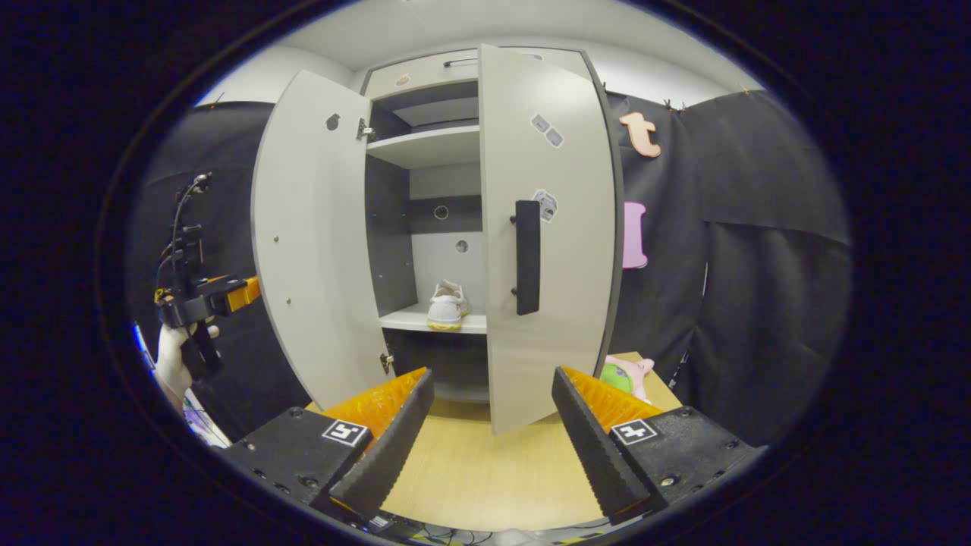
> Quick check: width of the white shoe (mm)?
77
> Distance of the black handle seen at x=527, y=207 relative to the plush toy seen at x=622, y=374 (mm)?
656
> What's the distance to the white shoe from the camera position (mm)?
467
